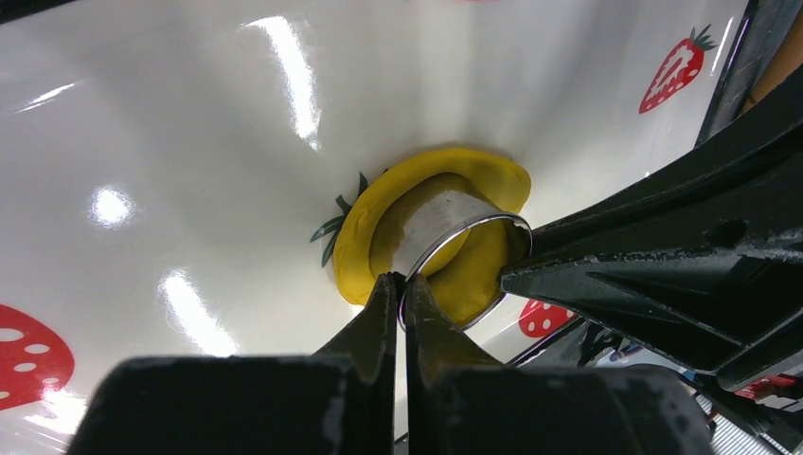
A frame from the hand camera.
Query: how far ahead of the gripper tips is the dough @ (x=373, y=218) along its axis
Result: 20 mm.
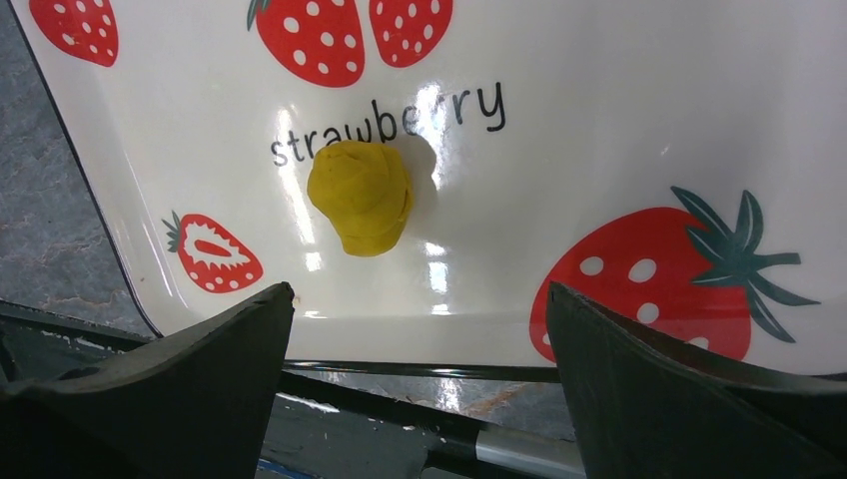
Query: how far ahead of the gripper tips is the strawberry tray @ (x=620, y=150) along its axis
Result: 32 mm.
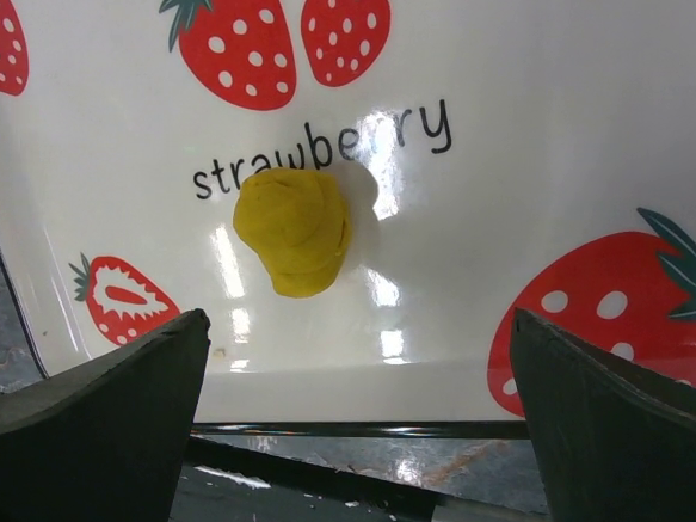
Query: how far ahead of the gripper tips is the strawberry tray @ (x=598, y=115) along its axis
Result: 44 mm.
